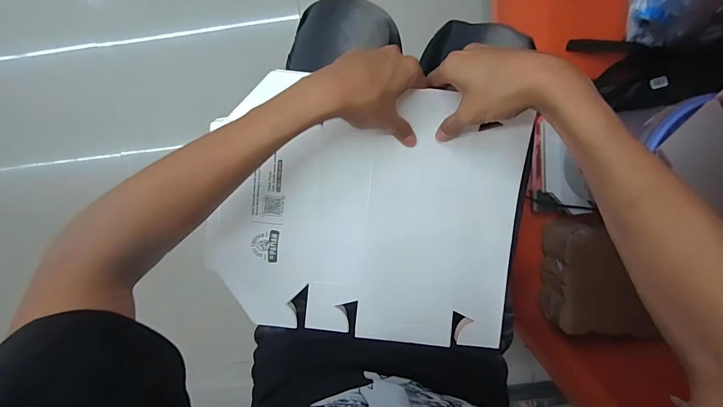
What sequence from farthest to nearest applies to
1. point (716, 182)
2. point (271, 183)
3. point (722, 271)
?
1. point (716, 182)
2. point (271, 183)
3. point (722, 271)

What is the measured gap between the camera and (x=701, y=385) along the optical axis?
0.791 ft

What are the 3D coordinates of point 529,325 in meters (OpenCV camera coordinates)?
(0.415, 0.301, 0.885)

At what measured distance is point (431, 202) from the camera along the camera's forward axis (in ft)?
1.35

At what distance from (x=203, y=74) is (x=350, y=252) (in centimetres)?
124.3

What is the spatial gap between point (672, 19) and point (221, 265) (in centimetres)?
94.7

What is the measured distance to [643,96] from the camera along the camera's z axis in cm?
74.9

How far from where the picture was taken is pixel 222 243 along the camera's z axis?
418 millimetres

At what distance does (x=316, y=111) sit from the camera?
298 millimetres

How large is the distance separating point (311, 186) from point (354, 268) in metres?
0.11

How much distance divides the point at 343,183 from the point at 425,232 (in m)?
0.11

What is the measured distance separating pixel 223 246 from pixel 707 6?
0.95 meters

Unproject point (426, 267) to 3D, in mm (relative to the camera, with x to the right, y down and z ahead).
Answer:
(76, 74, 418)

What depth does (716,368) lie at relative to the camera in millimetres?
236

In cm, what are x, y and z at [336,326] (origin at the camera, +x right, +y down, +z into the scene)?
(-2.9, 14.3, 41.8)

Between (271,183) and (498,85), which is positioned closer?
(498,85)

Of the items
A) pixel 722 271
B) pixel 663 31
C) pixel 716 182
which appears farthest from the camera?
pixel 663 31

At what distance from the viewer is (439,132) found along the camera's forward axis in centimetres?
37.9

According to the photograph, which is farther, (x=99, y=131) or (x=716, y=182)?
(x=99, y=131)

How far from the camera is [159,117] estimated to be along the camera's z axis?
1259 millimetres

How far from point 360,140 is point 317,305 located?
0.648 ft

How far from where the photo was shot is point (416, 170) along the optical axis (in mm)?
405

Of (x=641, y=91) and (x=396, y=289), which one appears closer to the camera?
(x=396, y=289)
